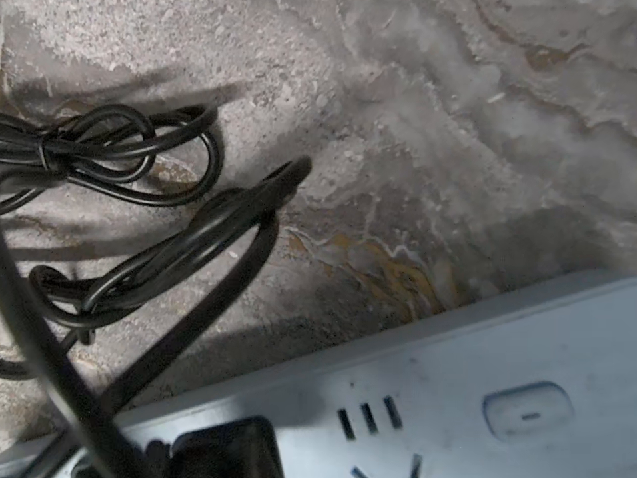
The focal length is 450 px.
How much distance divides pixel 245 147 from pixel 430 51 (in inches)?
2.59

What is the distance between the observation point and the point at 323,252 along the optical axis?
0.16m

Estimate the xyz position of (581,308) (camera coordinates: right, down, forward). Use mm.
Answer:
(59, 15, 125)

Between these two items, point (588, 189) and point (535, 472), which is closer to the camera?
point (535, 472)

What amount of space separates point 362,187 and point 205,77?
2.67 inches

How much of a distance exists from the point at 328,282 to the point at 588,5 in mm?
106

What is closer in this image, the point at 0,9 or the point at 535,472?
the point at 535,472

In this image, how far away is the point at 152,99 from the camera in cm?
16.0

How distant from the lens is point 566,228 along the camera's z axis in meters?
0.15

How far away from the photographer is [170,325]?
163 mm

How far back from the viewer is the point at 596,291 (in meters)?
0.12

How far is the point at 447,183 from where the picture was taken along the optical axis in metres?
0.15

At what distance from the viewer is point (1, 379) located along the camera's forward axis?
0.561 ft

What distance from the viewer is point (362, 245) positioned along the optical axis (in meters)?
0.16

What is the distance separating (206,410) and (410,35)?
5.03 inches

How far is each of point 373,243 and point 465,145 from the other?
39mm

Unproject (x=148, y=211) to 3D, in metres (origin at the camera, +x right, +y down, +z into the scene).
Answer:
(-0.066, -0.010, 0.162)

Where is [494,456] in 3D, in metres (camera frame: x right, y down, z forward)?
(0.040, 0.049, 0.128)

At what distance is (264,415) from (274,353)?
0.03 metres

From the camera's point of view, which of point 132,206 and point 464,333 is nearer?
point 464,333

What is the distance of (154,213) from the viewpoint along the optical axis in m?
0.16
